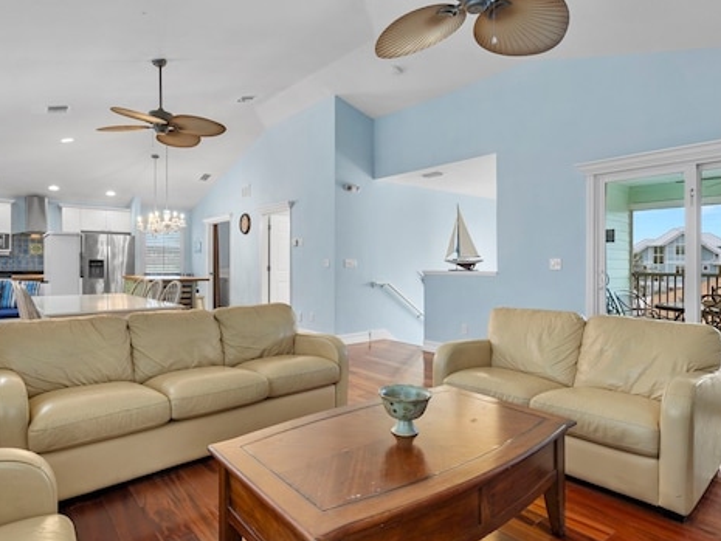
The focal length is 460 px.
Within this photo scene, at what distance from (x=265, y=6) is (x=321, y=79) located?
214 cm

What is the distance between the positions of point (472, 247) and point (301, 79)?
124 inches

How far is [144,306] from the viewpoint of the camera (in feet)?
13.7

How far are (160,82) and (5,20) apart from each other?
1.45m

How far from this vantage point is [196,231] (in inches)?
415

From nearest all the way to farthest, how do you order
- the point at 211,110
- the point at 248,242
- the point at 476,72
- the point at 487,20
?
the point at 487,20
the point at 476,72
the point at 211,110
the point at 248,242

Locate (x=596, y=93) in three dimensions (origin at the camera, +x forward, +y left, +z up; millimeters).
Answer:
(4460, -2242, 1681)

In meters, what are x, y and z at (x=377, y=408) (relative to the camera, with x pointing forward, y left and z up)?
(2.13, -0.08, -0.64)

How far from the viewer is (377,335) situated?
6.86 metres

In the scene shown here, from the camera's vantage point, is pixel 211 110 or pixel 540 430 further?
pixel 211 110

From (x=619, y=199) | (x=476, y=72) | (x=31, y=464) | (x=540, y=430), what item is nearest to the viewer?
(x=31, y=464)

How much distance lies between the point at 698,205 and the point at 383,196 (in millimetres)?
3968

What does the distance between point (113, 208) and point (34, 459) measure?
32.4 feet

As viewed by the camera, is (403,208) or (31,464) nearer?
(31,464)

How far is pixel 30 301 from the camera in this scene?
406cm

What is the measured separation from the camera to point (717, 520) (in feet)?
6.87

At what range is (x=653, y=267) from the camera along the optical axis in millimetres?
4275

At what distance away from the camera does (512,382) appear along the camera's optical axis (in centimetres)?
275

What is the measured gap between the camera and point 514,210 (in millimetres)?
5108

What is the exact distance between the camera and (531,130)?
496cm

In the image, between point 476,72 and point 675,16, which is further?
point 476,72

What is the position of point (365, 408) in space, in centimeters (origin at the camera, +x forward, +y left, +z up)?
(213, -2, -64)

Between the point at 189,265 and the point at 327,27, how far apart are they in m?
7.61
